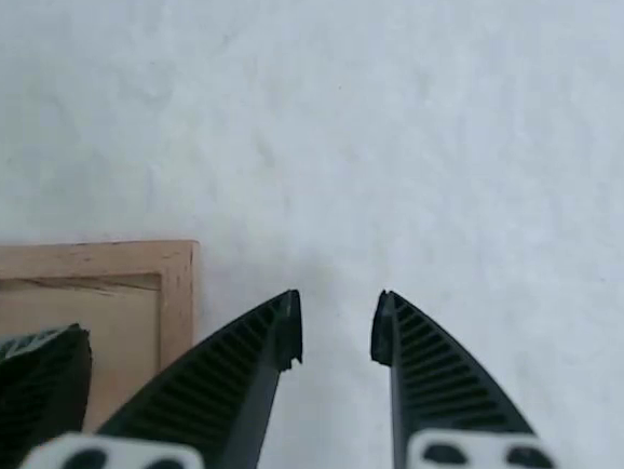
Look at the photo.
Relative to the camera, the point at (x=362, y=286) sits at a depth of 0.15m.
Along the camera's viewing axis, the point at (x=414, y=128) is 0.15m out.
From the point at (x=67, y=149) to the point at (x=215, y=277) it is 0.06m.
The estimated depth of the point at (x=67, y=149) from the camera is 0.15m.
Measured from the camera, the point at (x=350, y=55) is 0.15m away.
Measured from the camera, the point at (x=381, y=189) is 0.15m away.
